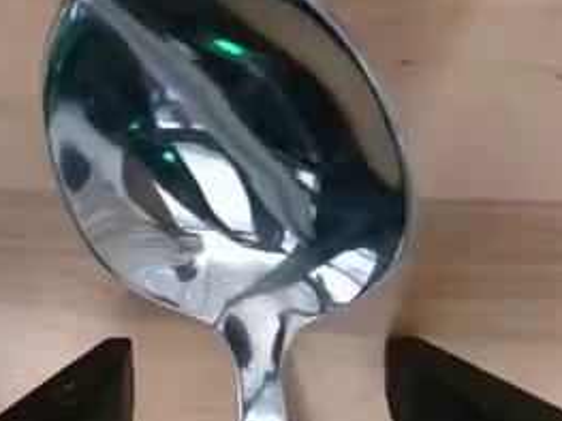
the spoon @ (229,133) distance to camera ... 81 mm
3D distance between the surface at (464,78) and the spoon @ (229,133) ... 30 mm
the surface at (464,78) observed depth ... 89 mm
point-to-point distance the surface at (315,67)–the surface at (208,178) ... 18 mm
the surface at (69,82) depth estimate ... 82 mm
